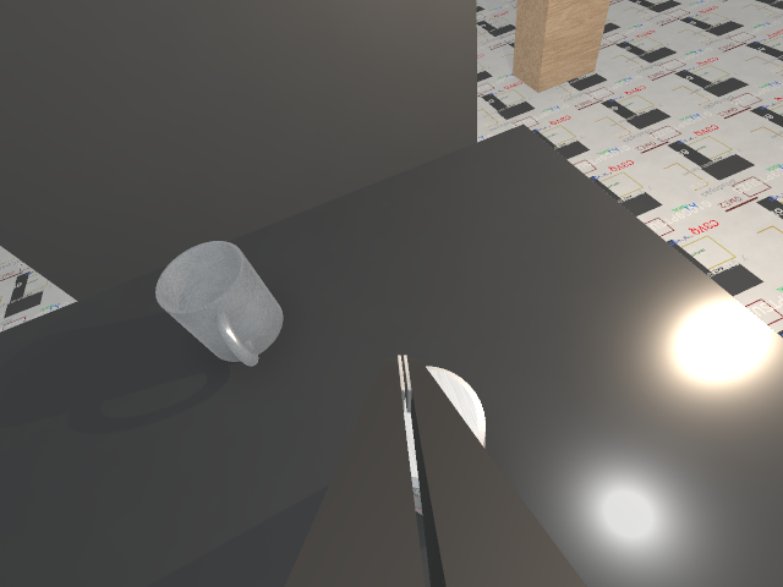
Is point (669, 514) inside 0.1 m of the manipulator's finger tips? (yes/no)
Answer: no
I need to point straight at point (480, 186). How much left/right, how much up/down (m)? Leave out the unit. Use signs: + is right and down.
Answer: 0.119, -0.025
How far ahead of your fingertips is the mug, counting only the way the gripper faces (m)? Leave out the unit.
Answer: 0.199
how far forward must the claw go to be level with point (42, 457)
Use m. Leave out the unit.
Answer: 0.180
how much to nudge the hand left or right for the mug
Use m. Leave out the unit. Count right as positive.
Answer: -0.132
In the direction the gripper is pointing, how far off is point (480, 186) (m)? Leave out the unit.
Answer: 0.373
